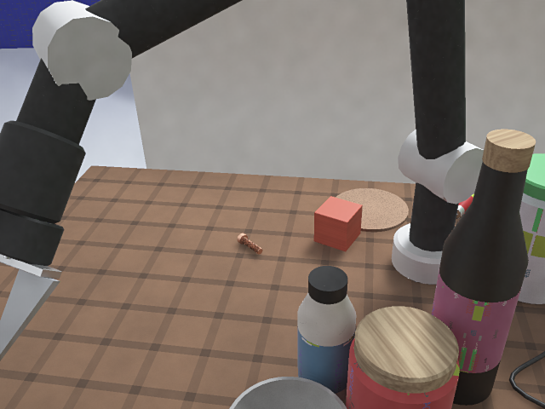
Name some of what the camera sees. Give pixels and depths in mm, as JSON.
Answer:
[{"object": "block", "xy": [337, 223], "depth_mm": 618}, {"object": "jar", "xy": [402, 361], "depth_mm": 371}, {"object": "bolt", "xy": [249, 243], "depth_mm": 637}, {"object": "bottle", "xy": [485, 265], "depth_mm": 376}]

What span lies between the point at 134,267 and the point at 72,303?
7.9 cm

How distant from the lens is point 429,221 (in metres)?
0.55

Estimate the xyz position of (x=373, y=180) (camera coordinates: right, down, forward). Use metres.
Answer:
(0.190, -0.046, 1.015)

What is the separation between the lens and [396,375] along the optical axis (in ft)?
1.19

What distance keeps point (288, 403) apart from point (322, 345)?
0.06 m

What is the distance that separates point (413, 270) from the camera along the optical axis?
57.4cm

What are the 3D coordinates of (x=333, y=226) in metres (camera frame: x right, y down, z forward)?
(0.071, 0.025, 0.623)

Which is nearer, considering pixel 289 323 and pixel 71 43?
pixel 71 43

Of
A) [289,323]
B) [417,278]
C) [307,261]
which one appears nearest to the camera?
[289,323]

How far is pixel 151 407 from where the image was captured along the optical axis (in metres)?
0.46

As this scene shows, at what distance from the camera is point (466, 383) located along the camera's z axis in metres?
0.44

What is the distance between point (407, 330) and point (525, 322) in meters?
0.20

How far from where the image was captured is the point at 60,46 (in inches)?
14.45

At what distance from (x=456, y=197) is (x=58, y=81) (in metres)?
0.37

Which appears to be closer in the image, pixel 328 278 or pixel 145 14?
pixel 145 14

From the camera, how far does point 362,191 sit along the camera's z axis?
2.428 feet

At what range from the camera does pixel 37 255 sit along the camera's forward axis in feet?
1.21
